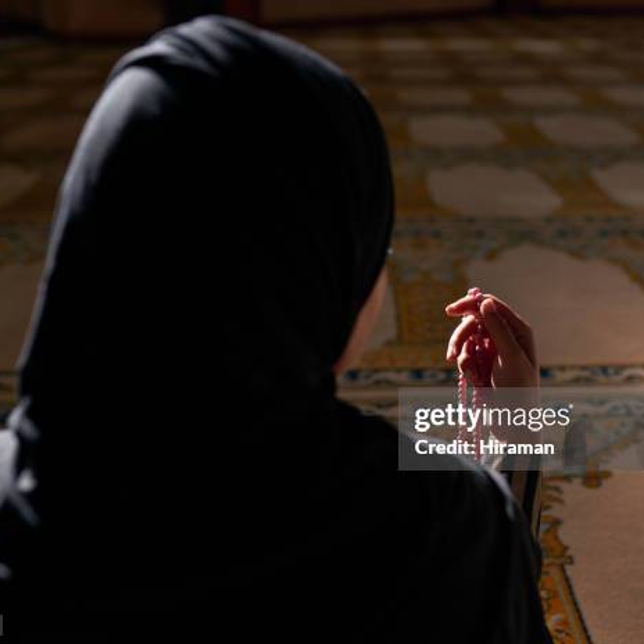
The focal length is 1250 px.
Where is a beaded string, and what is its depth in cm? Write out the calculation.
Pixel: (476, 375)
Edge pixels: (476, 461), (480, 290)
Apparent size = sqrt((480 - 476)^2 + (461 - 290)^2) = 171 px
Physical size: about 18.0 cm
Depth = focal length * physical size / apparent size = 1250 * 18.0 / 171 = 131.6 cm
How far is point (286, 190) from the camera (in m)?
0.958
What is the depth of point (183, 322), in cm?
93.2
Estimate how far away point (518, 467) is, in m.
1.261
